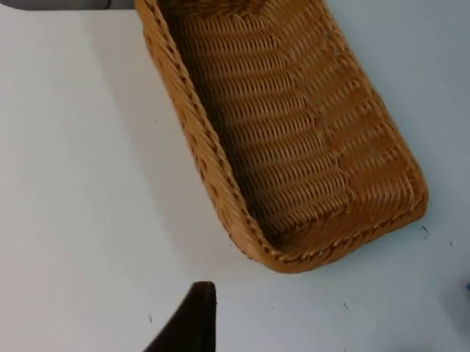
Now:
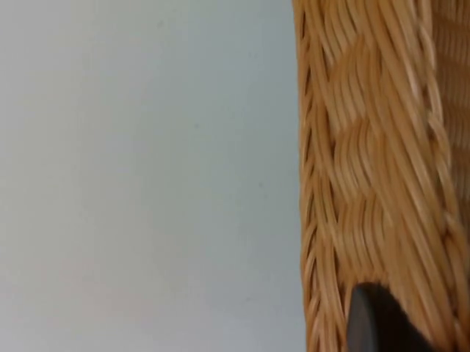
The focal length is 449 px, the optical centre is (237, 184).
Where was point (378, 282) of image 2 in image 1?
moved
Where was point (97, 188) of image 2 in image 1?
[99, 183]
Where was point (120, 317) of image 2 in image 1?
[145, 273]
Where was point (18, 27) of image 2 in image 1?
[5, 80]
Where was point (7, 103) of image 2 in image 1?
[13, 135]
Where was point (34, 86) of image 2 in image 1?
[30, 119]
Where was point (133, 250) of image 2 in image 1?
[140, 222]
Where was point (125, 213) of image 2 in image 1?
[126, 196]
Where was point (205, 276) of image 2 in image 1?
[202, 230]
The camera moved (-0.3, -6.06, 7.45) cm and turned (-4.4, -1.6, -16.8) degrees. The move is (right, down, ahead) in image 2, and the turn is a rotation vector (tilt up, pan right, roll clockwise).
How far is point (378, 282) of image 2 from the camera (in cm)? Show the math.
In image 1: it moved, so can't triangulate
Depth ≈ 11.5 cm
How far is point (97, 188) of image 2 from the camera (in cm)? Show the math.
In image 1: (99, 183)
Lens distortion: small
With the camera's turn undone = (99, 183) rotated by (4.4, 1.6, 16.8) degrees = (123, 111)
Shift in y = 111 - 188 = -77 px
Pixels from centre = 111 - 184 = -73 px
Depth = (focal length * move down - pixels from centre * move ahead) / shift = (449 * (-6.06) - (-73) * 7.45) / (-77) = (-2720.94 - (-543.85)) / (-77) = -2177.09 / (-77) = 28.3 cm
